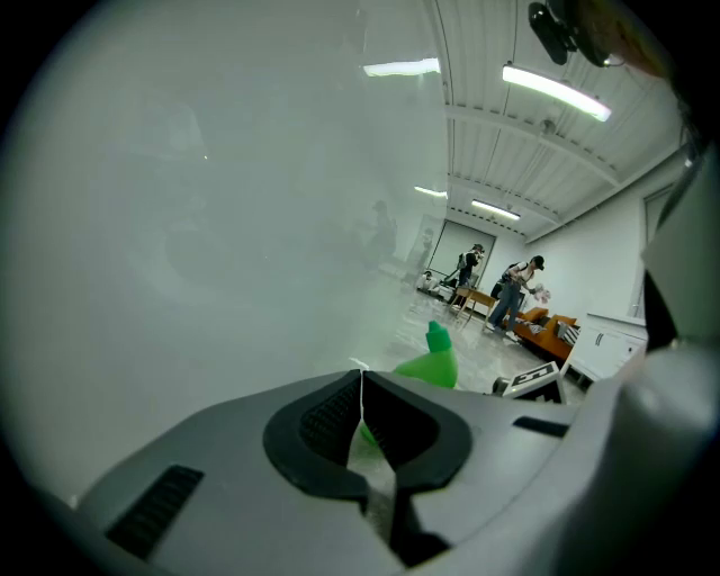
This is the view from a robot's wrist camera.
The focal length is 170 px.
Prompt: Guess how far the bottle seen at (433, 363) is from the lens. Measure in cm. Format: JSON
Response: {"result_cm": 20.3}

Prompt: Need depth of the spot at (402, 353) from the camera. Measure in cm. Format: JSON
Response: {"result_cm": 61.9}

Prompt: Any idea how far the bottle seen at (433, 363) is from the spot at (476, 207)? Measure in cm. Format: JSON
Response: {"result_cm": 560.8}

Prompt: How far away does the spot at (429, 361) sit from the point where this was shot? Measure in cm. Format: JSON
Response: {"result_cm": 20.7}

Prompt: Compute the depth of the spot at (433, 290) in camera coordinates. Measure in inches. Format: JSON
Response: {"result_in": 181.7}

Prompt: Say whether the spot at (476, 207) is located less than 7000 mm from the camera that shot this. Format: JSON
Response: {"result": true}

